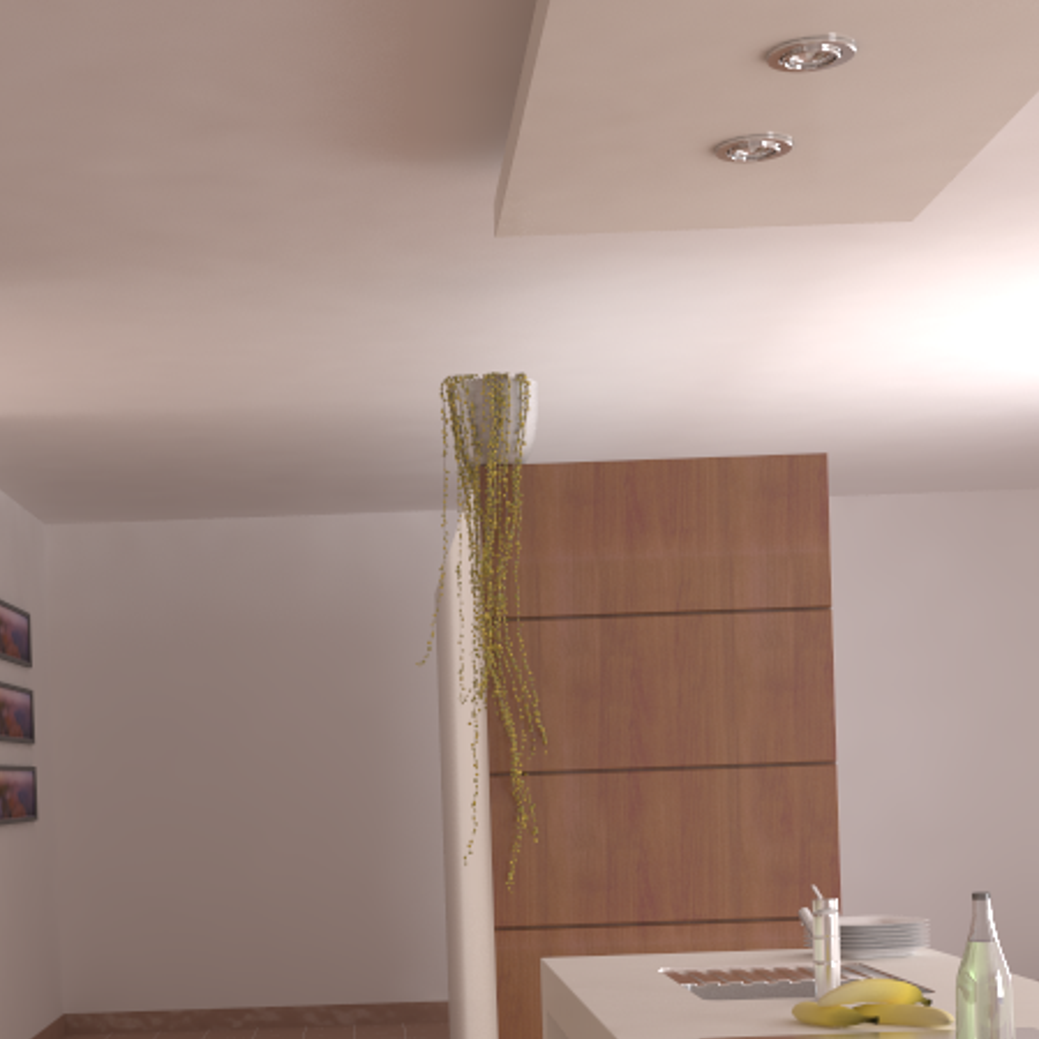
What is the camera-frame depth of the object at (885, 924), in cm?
425.9
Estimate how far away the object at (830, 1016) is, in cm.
313.2
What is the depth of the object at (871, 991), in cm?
312.7
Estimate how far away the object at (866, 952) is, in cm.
426.0
